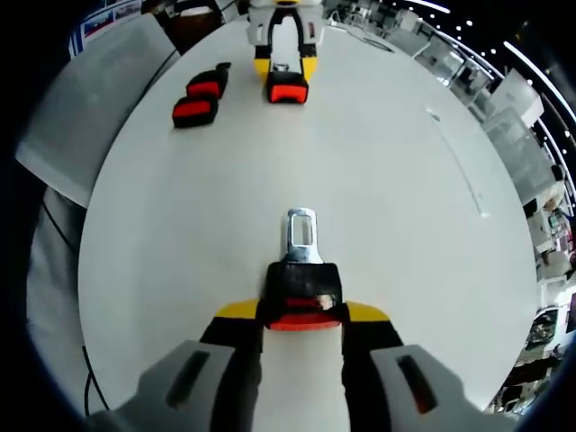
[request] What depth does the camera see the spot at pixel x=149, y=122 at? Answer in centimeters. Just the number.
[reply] 17.8
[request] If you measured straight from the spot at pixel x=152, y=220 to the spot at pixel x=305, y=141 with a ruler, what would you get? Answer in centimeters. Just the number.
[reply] 17.0
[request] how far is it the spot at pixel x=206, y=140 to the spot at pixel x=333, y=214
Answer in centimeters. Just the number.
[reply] 15.0
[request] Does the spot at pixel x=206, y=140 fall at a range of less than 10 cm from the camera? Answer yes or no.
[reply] no
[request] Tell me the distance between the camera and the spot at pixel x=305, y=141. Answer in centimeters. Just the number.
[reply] 19.1
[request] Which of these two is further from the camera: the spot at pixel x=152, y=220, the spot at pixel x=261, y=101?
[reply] spot at pixel x=261, y=101
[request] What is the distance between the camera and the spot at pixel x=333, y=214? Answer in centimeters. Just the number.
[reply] 16.3
